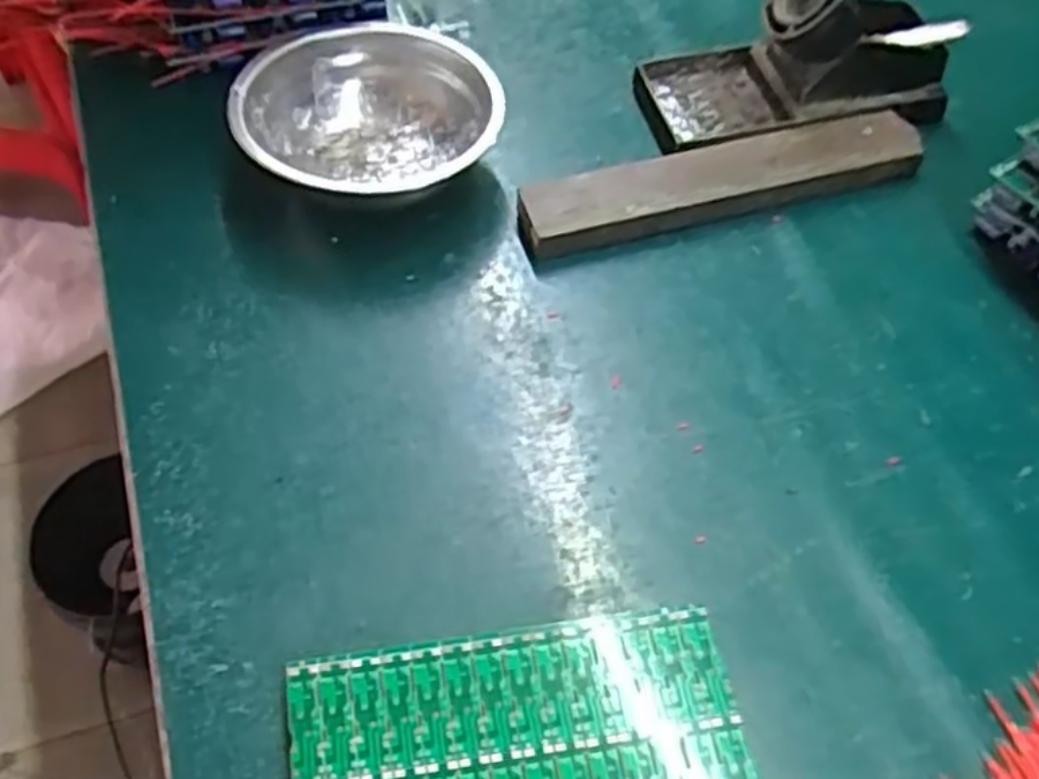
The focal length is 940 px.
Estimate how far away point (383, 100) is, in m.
0.451
